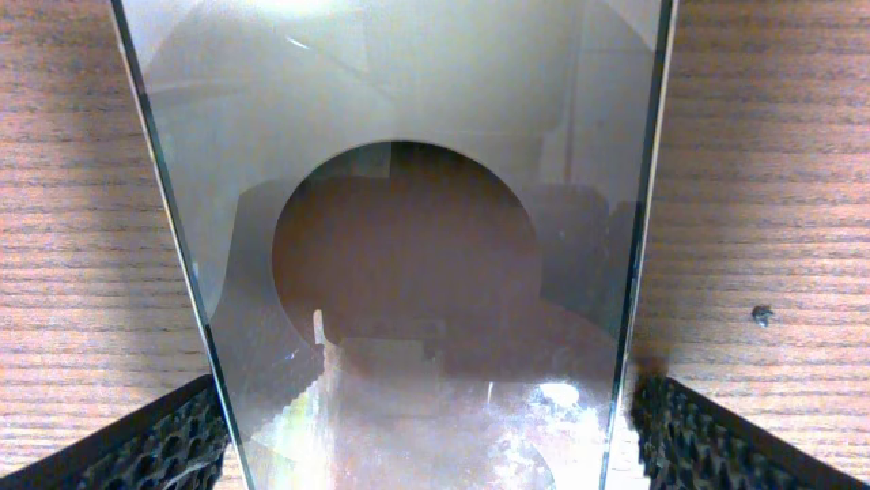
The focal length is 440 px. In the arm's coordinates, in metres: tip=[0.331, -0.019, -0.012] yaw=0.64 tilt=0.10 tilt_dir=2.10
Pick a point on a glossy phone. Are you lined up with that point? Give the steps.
Glossy phone: pixel (423, 204)
Where the gripper would land: (434, 401)
Gap right in the image ≈ -0.003 m
Gap up in the image ≈ 0.047 m
Image right, in the arm's axes = (cos(yaw), sin(yaw)) = (cos(0.64), sin(0.64)) = (0.802, 0.597)
Image up, in the arm's axes = (-sin(yaw), cos(yaw)) = (-0.597, 0.802)
Move = gap right × image right + gap up × image up = -0.003 × (0.802, 0.597) + 0.047 × (-0.597, 0.802) = (-0.030, 0.036) m
New position = tip + move = (0.331, -0.019) + (-0.030, 0.036) = (0.301, 0.017) m
Distance to move = √((-0.030)² + 0.036²) = 0.047 m
Lined up (within 0.02 m)? 0.047 ≥ 0.02, so no
